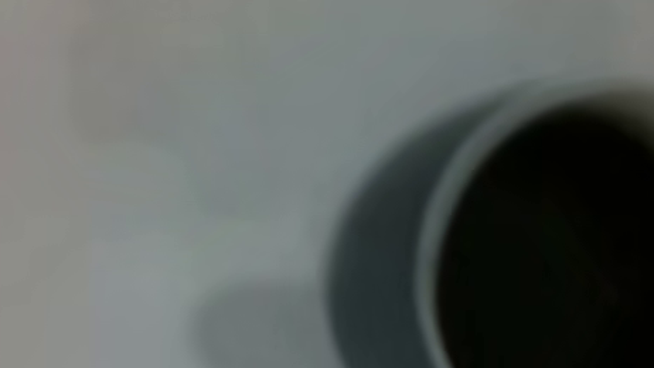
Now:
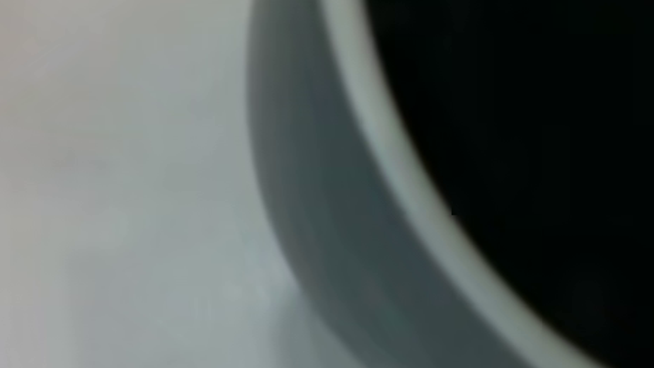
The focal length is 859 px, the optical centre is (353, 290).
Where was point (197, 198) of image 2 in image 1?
[237, 240]
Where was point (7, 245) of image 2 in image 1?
[116, 262]
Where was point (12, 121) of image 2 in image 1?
[124, 184]
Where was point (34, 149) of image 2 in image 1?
[137, 202]
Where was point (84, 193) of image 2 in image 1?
[166, 232]
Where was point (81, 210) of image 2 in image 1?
[164, 242]
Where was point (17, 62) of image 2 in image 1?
[130, 147]
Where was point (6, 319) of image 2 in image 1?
[112, 308]
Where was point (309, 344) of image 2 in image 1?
[300, 335]
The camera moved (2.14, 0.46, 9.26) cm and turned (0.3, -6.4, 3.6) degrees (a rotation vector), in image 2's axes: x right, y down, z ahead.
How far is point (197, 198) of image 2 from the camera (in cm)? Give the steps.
In image 1: (237, 240)
Lens distortion: small
Corrected for the turn = (237, 240) rotated by (-0.3, 6.4, -3.6) degrees = (331, 249)
Parallax in x = 331 − 197 = 134 px
Pixels from centre = 331 − 353 = -22 px
Depth = (focal length × move right − pixels from centre × move ahead) / parallax = (859 × 2.14 − (-22) × 9.26) / 134 = (1838.26 − (-203.72)) / 134 = 2041.98 / 134 = 15.2 cm
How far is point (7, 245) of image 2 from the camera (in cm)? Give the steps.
In image 1: (116, 262)
Lens distortion: small
Corrected for the turn = (116, 262) rotated by (-0.3, 6.4, -3.6) degrees = (215, 279)
Parallax in x = 215 − 7 = 208 px
Pixels from centre = 215 − 353 = -138 px
Depth = (focal length × move right − pixels from centre × move ahead) / parallax = (859 × 2.14 − (-138) × 9.26) / 208 = (1838.26 − (-1277.88)) / 208 = 3116.14 / 208 = 15.0 cm
